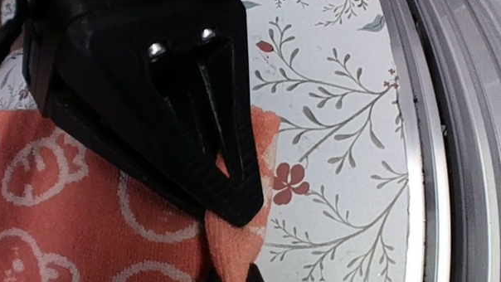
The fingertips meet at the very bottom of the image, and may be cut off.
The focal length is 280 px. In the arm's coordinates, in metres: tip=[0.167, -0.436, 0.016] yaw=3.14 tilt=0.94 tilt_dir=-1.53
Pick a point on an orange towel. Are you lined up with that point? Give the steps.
Orange towel: at (80, 251)
Going straight down, the gripper lands at: (233, 275)
Error right in the image ~ -0.066 m
Error up in the image ~ 0.005 m
Image right, in the arm's axes = (cos(yaw), sin(yaw)) = (cos(3.14), sin(3.14)) = (-1.000, 0.002)
Image up, in the arm's axes = (-sin(yaw), cos(yaw)) = (-0.002, -1.000)
Move = error right * image right + error up * image up = -0.066 * (-1.000, 0.002) + 0.005 * (-0.002, -1.000) = (0.066, -0.005) m
Target = tip + move = (0.167, -0.436) + (0.066, -0.005) = (0.233, -0.441) m
Distance to move = sqrt(0.066**2 + (-0.005)**2) = 0.066 m
Lined up (within 0.02 m)? 0.066 >= 0.02, so no
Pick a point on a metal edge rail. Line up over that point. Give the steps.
Metal edge rail: at (428, 280)
Going straight down, the gripper lands at: (233, 275)
Error right in the image ~ 0.097 m
Error up in the image ~ -0.015 m
Image right, in the arm's axes = (cos(yaw), sin(yaw)) = (cos(3.14), sin(3.14)) = (-1.000, 0.002)
Image up, in the arm's axes = (-sin(yaw), cos(yaw)) = (-0.002, -1.000)
Move = error right * image right + error up * image up = 0.097 * (-1.000, 0.002) + (-0.015) * (-0.002, -1.000) = (-0.097, 0.015) m
Target = tip + move = (0.167, -0.436) + (-0.097, 0.015) = (0.070, -0.421) m
Distance to move = sqrt((-0.097)**2 + 0.015**2) = 0.098 m
Lined up already (within 0.02 m)? 0.098 >= 0.02, so no
